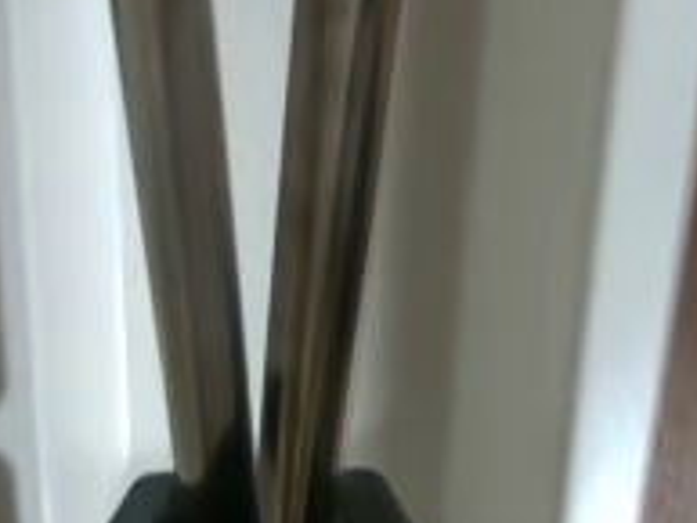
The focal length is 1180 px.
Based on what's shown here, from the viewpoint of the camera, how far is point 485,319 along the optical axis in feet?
0.852

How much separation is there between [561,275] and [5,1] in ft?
0.424

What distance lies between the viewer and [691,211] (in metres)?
0.258

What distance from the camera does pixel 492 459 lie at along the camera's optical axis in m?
0.279

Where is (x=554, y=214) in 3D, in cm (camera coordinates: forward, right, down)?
(25.0, 4.3, -1.0)

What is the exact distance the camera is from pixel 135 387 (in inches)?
10.03

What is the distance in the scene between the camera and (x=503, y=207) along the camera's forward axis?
0.811 feet

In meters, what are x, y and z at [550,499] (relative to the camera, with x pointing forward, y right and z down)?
(0.287, 0.047, 0.055)

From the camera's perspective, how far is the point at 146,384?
25.4 centimetres

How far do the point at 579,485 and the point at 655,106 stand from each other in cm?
9.5

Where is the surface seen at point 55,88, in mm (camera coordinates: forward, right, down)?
(220, -56, -33)

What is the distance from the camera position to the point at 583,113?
0.240 m

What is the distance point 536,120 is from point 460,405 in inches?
2.72

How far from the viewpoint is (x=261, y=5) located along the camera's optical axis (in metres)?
0.218

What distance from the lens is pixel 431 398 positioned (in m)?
0.267
